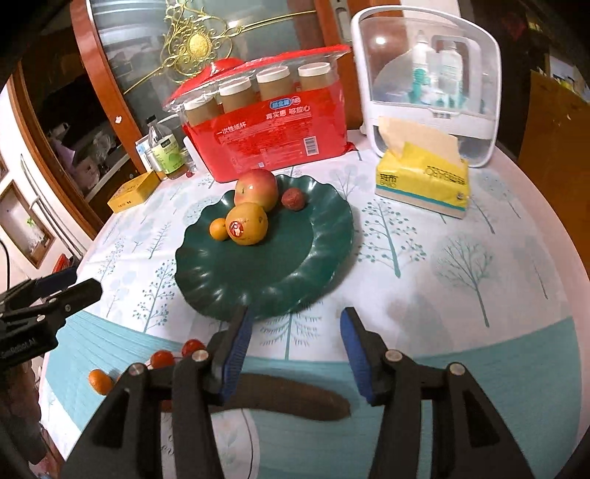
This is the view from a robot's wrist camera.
> Do you know how wide the small yellow fruit at x=246, y=221 is?
2.1 in
> Can you tell me whether the small red fruit at x=191, y=345 or the green plate at x=281, y=273 is closer to the camera?
The small red fruit
